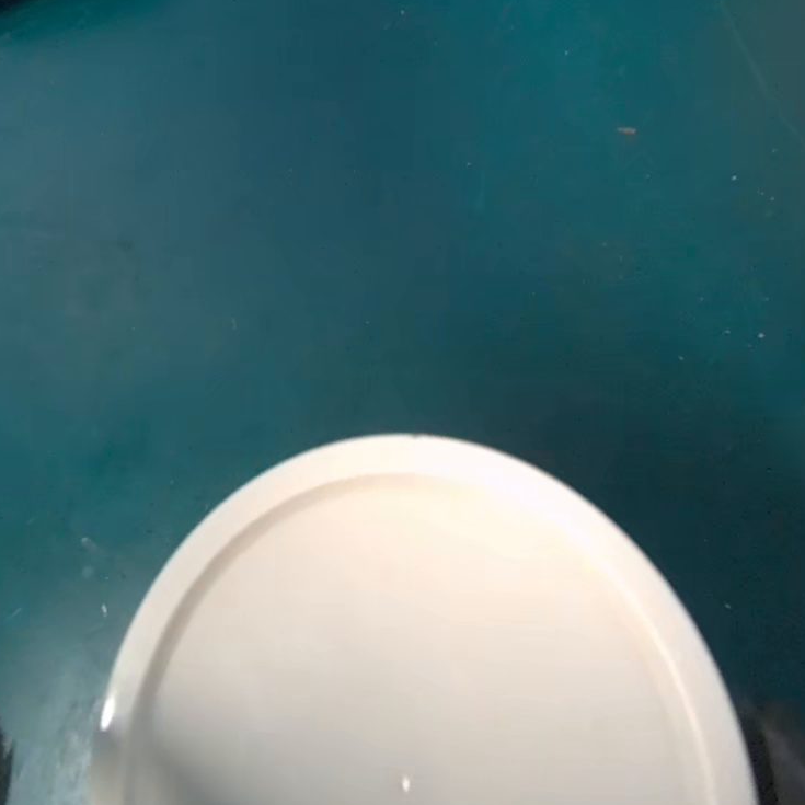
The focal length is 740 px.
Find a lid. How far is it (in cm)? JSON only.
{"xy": [432, 737], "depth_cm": 8.4}
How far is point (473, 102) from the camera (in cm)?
20.9
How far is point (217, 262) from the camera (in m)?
0.209
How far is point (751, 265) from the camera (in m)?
0.175
